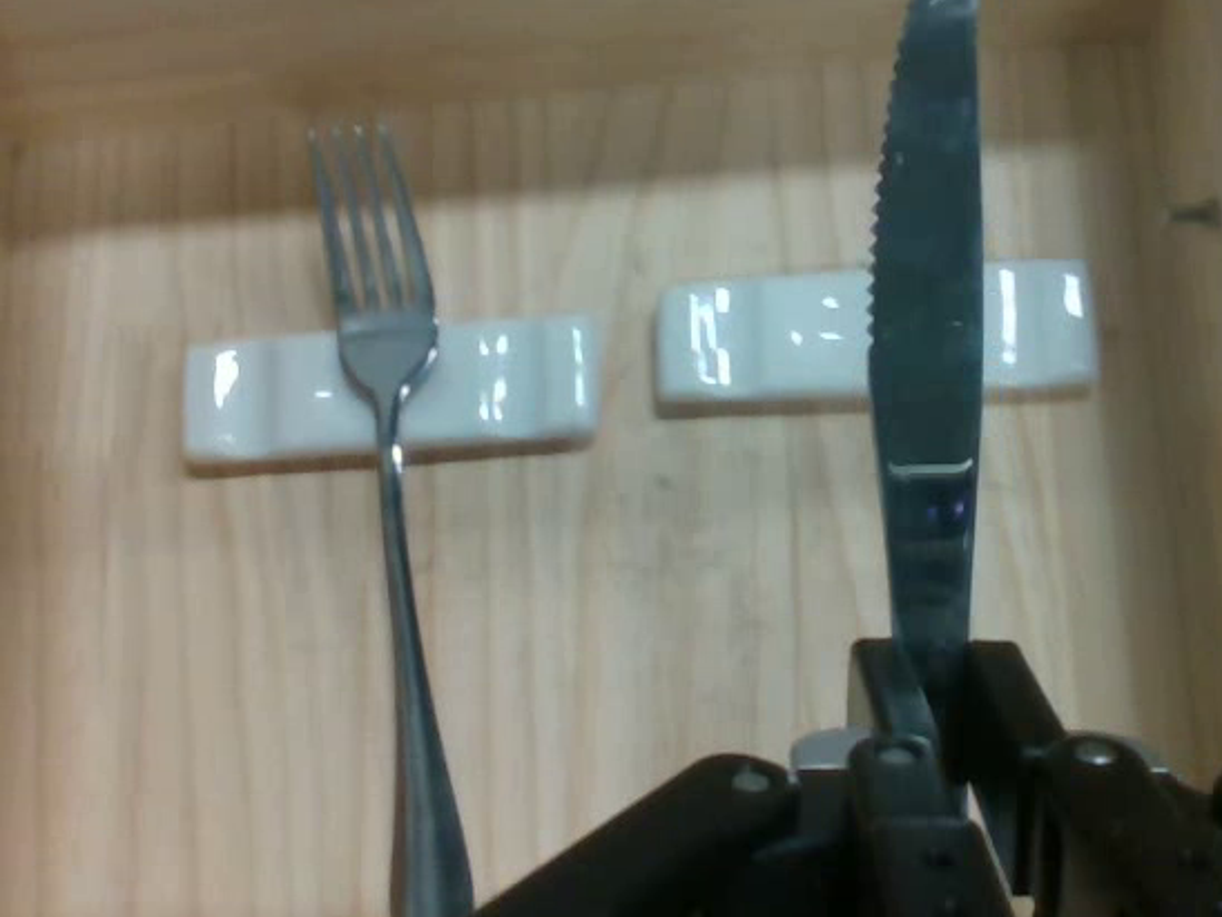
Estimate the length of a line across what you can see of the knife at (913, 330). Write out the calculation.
Actual span ≈ 1.4 cm
Edges: (870, 330), (982, 330)
Apparent span = 982 - 870 = 112 px
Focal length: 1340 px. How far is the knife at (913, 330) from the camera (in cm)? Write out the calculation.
Depth = focal length × actual span / apparent span = 1340 × 1.4 / 112 = 16.7 cm
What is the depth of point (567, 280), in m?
0.356
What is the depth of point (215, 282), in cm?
36.6
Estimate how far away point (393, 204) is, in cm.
35.9
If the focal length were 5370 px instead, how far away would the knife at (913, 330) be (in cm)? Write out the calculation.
Depth = focal length × actual span / apparent span = 5370 × 1.4 / 112 = 67.1 cm
